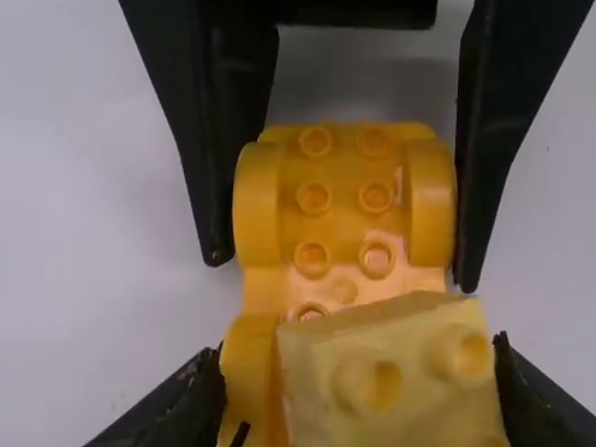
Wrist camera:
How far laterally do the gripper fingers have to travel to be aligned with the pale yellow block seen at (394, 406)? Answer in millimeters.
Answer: 8 mm to the right
